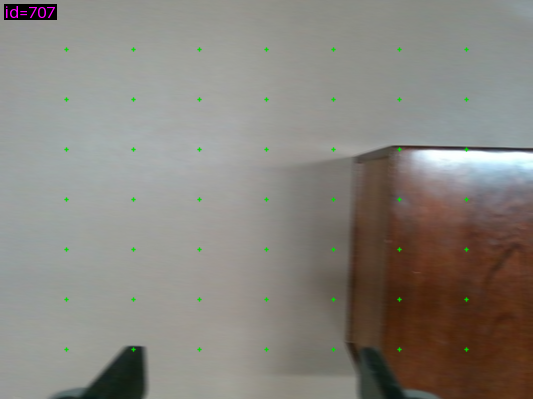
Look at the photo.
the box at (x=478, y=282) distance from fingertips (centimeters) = 38.2
